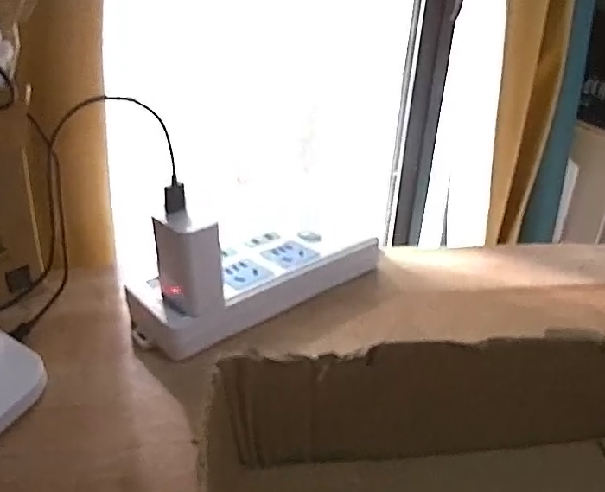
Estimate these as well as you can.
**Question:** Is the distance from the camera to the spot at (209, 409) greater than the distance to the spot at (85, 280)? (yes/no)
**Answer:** no

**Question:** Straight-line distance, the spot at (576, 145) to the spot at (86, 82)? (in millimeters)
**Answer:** 1084 millimetres

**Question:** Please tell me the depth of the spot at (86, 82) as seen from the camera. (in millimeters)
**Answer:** 423 millimetres

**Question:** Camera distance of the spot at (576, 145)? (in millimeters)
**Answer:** 1125 millimetres

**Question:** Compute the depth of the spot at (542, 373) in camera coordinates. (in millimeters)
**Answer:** 225 millimetres

